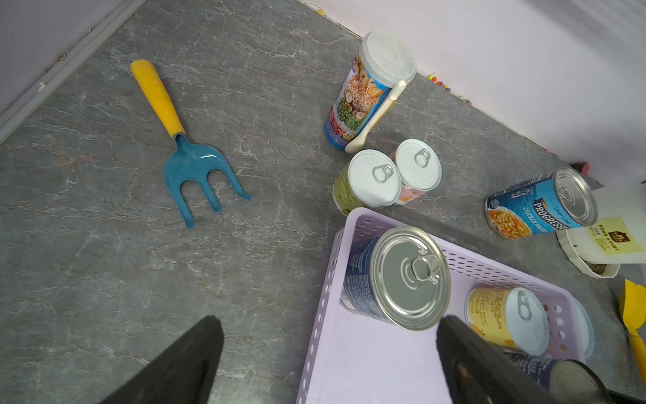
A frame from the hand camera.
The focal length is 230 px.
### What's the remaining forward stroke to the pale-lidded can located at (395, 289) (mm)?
About 80 mm.

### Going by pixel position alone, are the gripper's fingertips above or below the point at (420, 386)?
In the camera image, the gripper's fingertips are above the point at (420, 386).

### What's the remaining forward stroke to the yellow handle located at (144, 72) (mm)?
About 252 mm.

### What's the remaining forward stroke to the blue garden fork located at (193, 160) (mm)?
About 205 mm.

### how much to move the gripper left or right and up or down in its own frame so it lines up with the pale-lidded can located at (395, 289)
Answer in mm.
The gripper should go 61 mm right and 66 mm down.

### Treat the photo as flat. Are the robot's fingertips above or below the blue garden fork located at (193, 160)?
The robot's fingertips appear below the blue garden fork located at (193, 160) in the photo.

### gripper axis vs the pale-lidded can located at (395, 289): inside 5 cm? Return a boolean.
False

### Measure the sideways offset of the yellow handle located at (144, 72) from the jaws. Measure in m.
Estimate: 0.223 m left.

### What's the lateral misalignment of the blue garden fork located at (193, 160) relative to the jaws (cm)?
Roughly 16.1 cm left.

